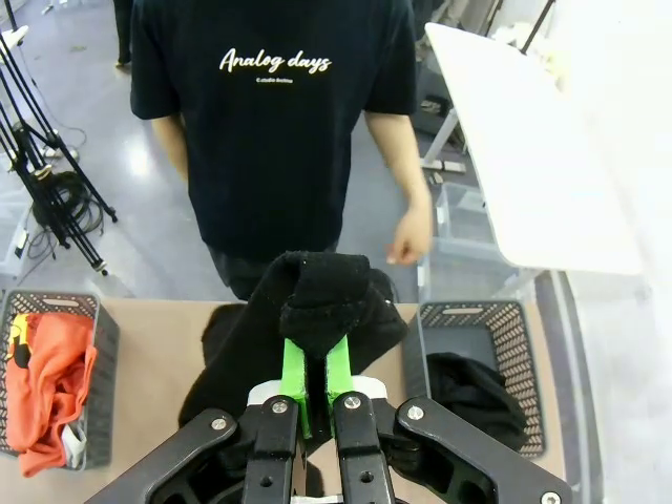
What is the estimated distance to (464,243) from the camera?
5.747 feet

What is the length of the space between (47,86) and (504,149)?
3124 millimetres

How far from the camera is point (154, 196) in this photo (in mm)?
1816

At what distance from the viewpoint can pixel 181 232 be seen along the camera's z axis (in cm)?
174.5

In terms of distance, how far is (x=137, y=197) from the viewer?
179.7 cm

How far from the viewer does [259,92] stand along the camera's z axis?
0.490 metres

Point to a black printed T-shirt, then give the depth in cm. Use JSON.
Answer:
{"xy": [275, 117], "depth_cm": 52.7}

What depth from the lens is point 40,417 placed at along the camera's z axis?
425mm

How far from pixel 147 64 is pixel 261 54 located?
0.180 m

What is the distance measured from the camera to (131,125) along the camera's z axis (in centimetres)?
204.0

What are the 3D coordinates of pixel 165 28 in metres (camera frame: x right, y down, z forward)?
(-0.231, -0.310, 0.412)

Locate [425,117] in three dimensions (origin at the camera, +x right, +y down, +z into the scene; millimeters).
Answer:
(569, -910, 2292)

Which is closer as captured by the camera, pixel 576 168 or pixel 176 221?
pixel 576 168

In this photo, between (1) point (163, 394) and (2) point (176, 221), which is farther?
(2) point (176, 221)

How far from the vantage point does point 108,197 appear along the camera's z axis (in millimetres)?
1774

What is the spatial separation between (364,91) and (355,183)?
1.513 m

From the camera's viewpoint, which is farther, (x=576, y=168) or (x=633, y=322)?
(x=633, y=322)

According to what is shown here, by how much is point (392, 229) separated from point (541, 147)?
3.085 ft
